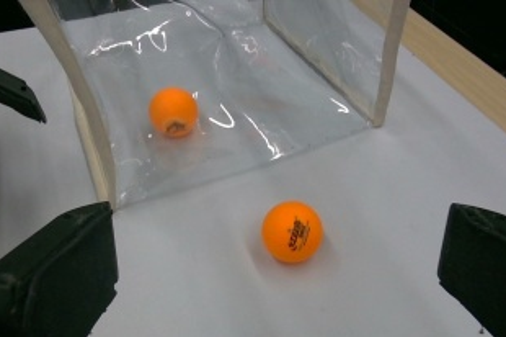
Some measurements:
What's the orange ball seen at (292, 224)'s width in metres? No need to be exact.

~0.04 m

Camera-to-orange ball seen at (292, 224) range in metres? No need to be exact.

~0.22 m

